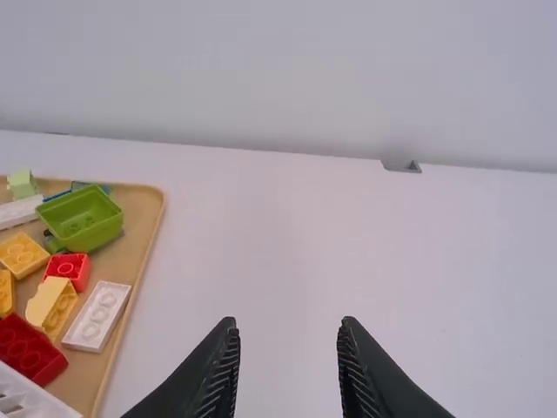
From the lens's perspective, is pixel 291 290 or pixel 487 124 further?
pixel 487 124

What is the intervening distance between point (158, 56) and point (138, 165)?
159mm

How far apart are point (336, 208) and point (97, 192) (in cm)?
29.8

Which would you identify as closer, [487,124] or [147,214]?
[147,214]

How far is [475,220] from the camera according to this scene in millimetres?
487

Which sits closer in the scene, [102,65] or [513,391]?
[513,391]

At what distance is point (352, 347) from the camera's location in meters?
0.084

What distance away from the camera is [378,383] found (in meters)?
0.064

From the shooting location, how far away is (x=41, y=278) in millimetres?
334

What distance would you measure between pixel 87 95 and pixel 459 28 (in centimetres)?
55.9

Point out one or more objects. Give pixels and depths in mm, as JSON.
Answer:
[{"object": "white block", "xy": [97, 317], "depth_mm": 307}]

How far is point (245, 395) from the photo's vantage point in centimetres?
28.2

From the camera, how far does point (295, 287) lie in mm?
367

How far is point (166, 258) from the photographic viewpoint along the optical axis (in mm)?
376

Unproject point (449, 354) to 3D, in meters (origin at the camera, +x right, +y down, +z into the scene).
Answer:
(0.160, 0.140, 0.330)

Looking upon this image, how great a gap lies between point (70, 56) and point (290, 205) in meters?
0.378

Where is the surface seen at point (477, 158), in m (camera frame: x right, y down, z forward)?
(0.353, -0.100, 0.622)

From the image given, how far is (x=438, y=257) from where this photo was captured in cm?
42.6
